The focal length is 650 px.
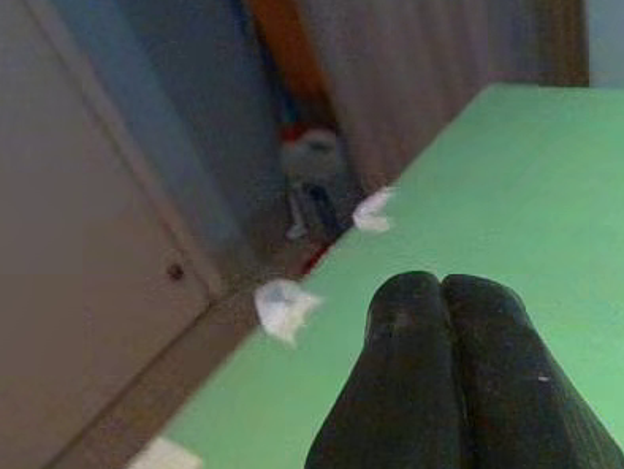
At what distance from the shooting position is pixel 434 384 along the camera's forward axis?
0.066 m

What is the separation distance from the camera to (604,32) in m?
0.566

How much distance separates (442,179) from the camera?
58.6cm

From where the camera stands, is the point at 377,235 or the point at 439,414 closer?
the point at 439,414

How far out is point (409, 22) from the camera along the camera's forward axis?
0.853 m

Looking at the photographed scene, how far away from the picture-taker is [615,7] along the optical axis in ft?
1.788

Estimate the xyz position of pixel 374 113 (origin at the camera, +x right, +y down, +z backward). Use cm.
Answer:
(9.6, -18.4, -98.6)

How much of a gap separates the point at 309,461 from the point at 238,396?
16.03 inches

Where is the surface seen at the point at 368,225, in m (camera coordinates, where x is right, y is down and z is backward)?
(0.050, -0.007, -0.566)

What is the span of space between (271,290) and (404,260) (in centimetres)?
10.8

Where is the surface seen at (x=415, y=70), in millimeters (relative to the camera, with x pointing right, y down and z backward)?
(144, -227, -892)

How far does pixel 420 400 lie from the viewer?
64mm

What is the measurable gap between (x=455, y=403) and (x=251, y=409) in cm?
40.2

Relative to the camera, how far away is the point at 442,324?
78 millimetres

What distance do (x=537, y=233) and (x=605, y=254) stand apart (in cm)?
5.7

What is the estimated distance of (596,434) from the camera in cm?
6.2

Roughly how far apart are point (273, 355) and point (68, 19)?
725 millimetres

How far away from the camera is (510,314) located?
80mm
